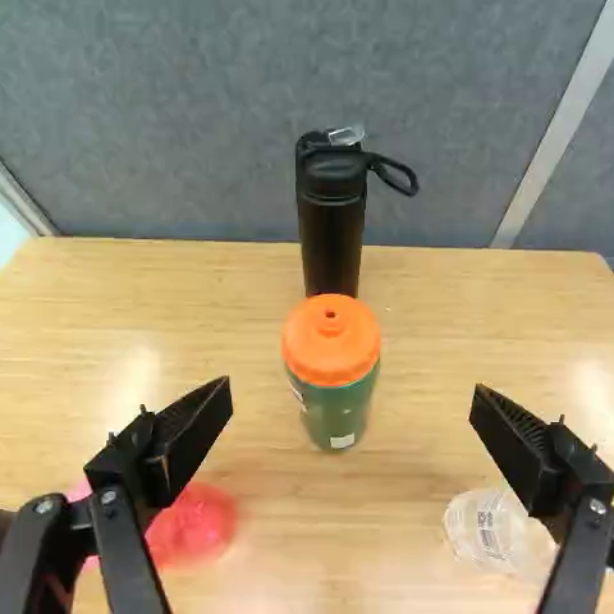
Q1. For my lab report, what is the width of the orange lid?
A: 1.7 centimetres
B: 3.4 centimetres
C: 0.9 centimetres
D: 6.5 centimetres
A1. D: 6.5 centimetres

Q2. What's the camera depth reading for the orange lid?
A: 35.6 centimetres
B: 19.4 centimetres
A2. B: 19.4 centimetres

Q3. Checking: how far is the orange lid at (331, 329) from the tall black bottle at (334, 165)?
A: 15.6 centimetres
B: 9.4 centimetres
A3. A: 15.6 centimetres

